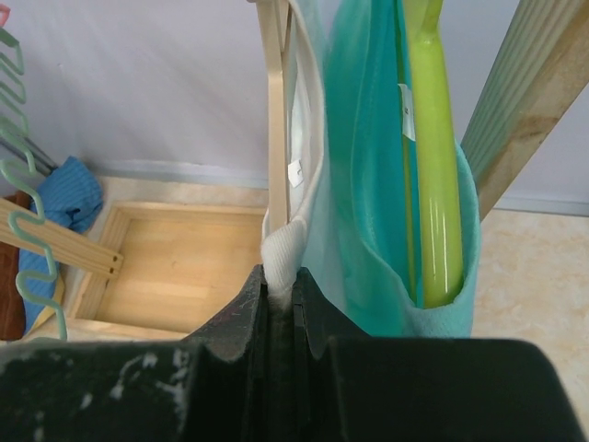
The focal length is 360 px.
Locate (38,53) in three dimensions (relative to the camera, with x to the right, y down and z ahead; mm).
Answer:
(-399, -265, 555)

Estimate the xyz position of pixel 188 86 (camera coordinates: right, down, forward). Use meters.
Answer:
(-0.165, -0.215, 0.559)

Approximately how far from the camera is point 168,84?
562 mm

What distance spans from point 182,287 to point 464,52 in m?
0.550

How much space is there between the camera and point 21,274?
616 millimetres

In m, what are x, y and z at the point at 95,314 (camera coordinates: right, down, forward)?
(-0.350, 0.159, 0.628)

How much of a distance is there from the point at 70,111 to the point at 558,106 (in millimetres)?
777

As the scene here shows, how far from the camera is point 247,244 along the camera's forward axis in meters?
0.652

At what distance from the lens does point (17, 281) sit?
1.980 feet

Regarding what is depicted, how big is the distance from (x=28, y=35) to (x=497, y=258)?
31.18 inches

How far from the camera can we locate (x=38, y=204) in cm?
68.6

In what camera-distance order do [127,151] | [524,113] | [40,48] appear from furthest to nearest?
[127,151] > [40,48] > [524,113]

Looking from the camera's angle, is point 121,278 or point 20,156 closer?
point 121,278

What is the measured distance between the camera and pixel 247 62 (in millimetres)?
496

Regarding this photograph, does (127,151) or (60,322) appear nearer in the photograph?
(60,322)

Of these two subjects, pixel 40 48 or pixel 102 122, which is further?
pixel 102 122

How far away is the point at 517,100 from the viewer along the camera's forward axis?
0.463ft

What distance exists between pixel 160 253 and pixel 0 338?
0.306 meters

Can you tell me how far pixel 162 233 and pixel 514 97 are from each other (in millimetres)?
650

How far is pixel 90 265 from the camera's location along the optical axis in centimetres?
60.1

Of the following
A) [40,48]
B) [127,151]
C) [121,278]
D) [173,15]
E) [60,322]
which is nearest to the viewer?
[173,15]

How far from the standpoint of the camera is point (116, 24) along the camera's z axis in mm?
479

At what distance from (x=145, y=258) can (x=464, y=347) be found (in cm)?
70.3
